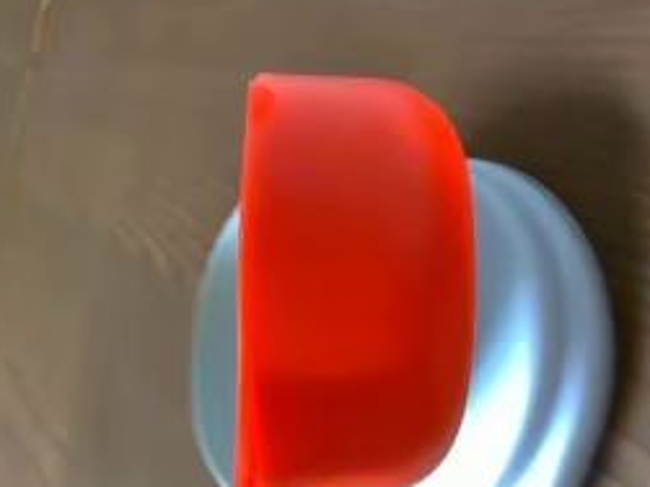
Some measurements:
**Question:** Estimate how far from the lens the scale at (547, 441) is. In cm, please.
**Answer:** Estimated at 27 centimetres.

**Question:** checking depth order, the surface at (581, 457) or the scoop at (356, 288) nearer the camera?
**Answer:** Looks like the scoop at (356, 288).

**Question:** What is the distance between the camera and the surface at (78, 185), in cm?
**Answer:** I'd estimate 77 centimetres.

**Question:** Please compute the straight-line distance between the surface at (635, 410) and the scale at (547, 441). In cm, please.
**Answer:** I get 3 centimetres.

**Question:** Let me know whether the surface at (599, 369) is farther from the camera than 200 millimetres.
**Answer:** Yes.

